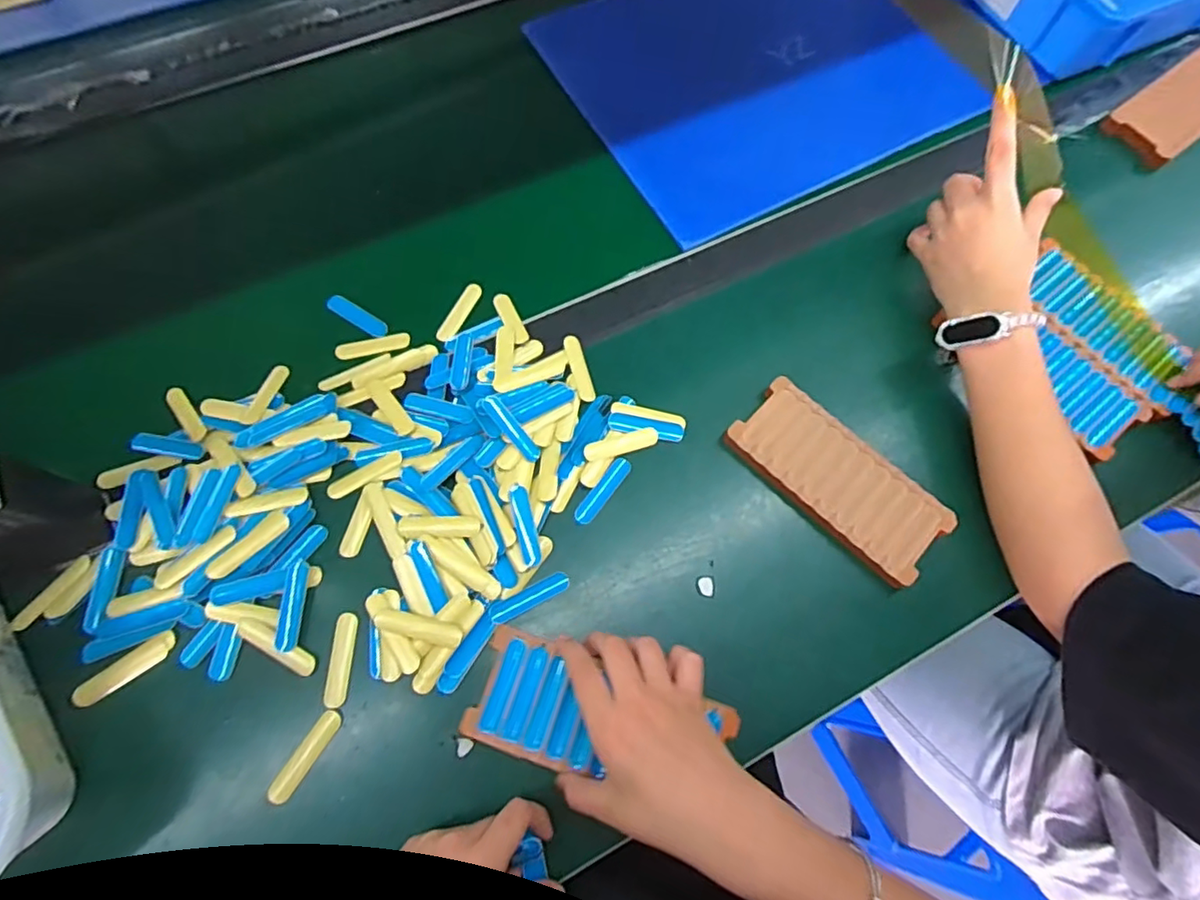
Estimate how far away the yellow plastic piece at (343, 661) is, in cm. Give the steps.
Endpoints: (349, 612), (332, 710)
Real size ≈ 7.0 cm
Size in pixels = √((349 - 332)² + (710 - 612)²) = 99 px
Focal length ≈ 580 px
Distance = focal length × real size / size in pixels = 580 × 7.0 / 99 = 41.0 cm
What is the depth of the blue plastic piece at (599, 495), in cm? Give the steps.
Endpoints: (627, 460), (577, 523)
Real size ≈ 6.5 cm
Size in pixels = √((627 - 577)² + (523 - 460)²) = 80 px
Distance = focal length × real size / size in pixels = 580 × 6.5 / 80 = 47.1 cm
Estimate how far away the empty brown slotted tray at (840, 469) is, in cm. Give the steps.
Endpoints: (729, 425), (917, 578)
Real size ≈ 19.4 cm
Size in pixels = √((917 - 729)² + (578 - 425)²) = 242 px
Distance = focal length × real size / size in pixels = 580 × 19.4 / 242 = 46.5 cm
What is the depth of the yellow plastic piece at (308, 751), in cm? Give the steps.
Endpoints: (337, 710), (271, 804)
Real size ≈ 7.9 cm
Size in pixels = √((337 - 271)² + (804 - 710)²) = 115 px
Distance = focal length × real size / size in pixels = 580 × 7.9 / 115 = 39.8 cm
